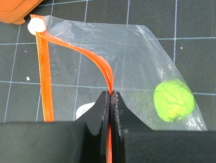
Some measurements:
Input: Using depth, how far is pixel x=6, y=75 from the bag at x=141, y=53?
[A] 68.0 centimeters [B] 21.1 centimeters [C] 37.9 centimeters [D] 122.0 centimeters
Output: C
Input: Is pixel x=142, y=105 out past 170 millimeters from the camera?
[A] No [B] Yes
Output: B
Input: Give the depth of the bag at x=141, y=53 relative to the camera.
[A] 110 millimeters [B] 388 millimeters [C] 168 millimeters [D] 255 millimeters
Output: B
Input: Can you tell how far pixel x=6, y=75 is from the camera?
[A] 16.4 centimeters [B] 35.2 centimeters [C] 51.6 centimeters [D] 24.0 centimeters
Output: C
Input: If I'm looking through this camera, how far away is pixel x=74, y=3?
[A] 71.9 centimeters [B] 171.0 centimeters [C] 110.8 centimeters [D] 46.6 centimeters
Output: D
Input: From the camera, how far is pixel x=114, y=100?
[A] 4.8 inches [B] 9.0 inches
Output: A
